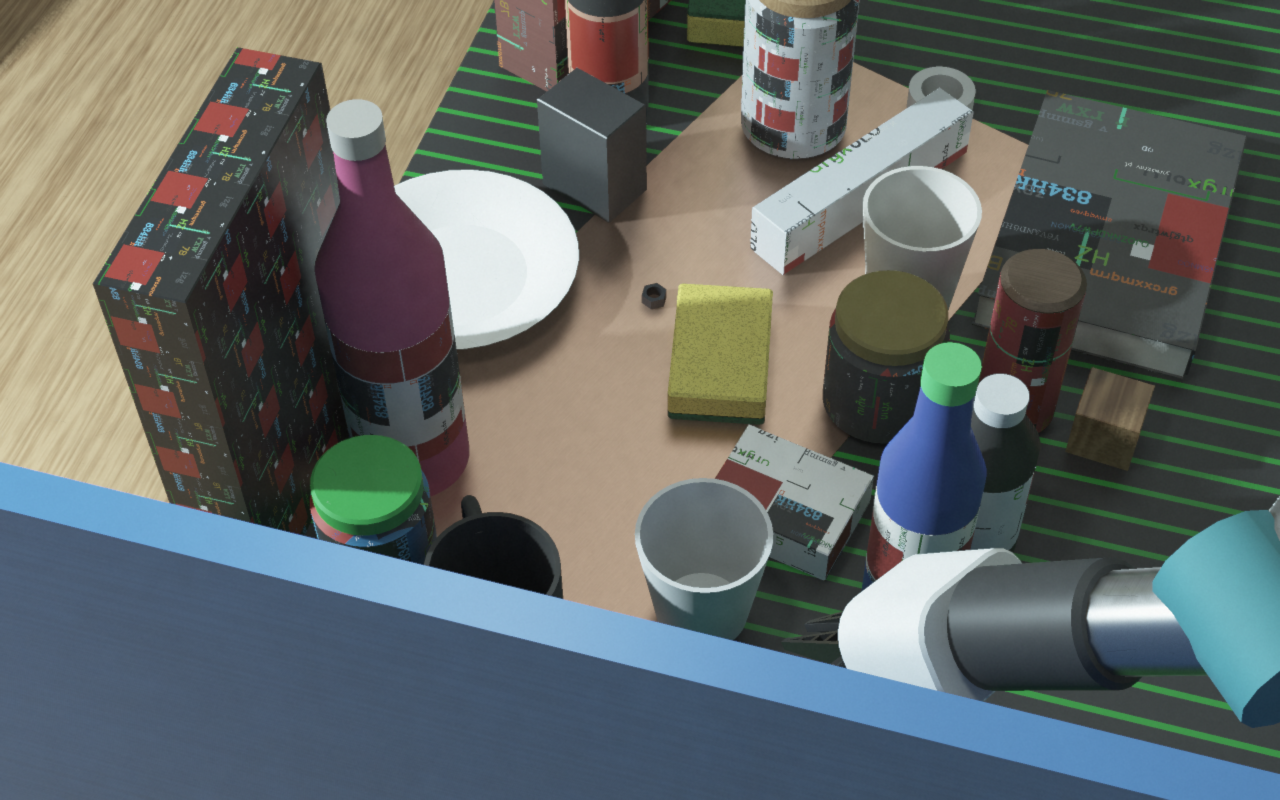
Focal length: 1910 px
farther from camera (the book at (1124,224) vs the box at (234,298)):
the book
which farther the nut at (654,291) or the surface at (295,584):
the nut at (654,291)
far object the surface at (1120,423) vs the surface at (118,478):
the surface at (118,478)
